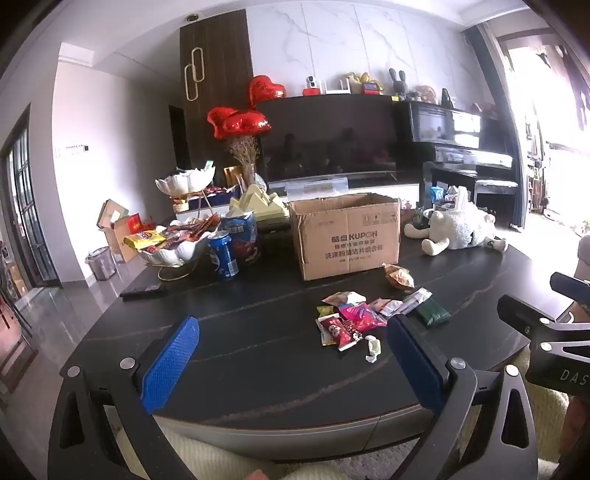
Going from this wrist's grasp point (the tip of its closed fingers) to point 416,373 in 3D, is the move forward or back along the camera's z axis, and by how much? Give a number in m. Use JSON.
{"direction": "back", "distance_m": 0.060}

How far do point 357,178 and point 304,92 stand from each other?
862mm

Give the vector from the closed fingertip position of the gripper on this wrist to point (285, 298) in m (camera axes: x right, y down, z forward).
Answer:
(-0.012, 0.061, 0.318)

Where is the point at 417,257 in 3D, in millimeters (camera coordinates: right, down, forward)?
(321, 16, 521)

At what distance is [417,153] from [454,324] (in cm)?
169.4

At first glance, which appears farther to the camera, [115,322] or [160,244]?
[160,244]

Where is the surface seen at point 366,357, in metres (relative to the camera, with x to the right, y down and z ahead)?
(0.106, 0.151, 0.287)

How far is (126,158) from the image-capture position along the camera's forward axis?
2.094 meters

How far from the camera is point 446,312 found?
31.8 centimetres

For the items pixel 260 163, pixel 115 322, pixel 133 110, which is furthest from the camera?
pixel 133 110

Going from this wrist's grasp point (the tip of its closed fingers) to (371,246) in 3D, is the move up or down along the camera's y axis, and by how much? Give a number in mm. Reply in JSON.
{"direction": "up", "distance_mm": 46}

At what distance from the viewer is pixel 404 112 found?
1487 mm

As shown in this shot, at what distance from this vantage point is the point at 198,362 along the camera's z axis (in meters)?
0.311

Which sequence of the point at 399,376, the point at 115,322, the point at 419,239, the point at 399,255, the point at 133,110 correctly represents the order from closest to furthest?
the point at 399,376, the point at 115,322, the point at 399,255, the point at 419,239, the point at 133,110

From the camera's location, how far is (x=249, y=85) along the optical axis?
4.810 feet

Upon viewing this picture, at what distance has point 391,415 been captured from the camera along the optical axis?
0.660 ft

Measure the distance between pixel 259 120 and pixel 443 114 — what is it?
1.604m

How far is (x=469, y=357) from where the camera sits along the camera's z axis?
23.3cm

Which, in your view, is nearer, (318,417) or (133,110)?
(318,417)

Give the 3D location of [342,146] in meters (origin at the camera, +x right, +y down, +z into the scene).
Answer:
(0.419, -0.867, 1.707)

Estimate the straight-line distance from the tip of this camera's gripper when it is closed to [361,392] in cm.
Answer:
20.1

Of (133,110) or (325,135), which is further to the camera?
(133,110)

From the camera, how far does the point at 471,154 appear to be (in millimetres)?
1321

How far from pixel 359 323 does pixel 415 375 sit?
10.42 inches

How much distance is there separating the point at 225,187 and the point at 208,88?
92.8cm

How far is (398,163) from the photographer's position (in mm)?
1767

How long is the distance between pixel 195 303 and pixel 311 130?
164.2cm
